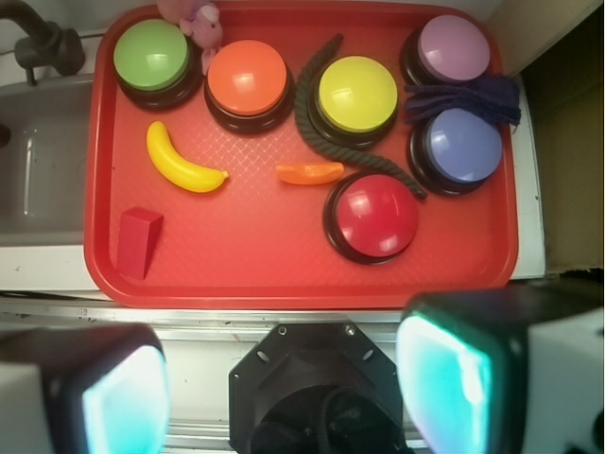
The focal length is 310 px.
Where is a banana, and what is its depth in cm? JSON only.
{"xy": [184, 169], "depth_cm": 27.5}
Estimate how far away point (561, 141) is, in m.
0.28
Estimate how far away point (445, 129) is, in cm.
27.5
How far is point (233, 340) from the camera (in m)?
0.29
